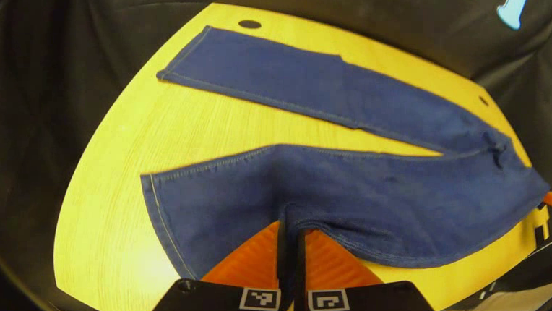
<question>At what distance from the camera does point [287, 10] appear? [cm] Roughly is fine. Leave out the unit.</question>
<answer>51</answer>
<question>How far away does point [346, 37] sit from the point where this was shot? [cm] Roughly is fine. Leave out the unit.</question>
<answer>53</answer>
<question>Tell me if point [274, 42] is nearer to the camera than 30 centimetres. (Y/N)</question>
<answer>N.</answer>
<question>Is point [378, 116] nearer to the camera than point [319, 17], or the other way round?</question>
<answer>point [378, 116]</answer>
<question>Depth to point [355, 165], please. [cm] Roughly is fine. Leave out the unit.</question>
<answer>26</answer>
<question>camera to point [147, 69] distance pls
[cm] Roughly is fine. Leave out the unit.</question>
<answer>29</answer>
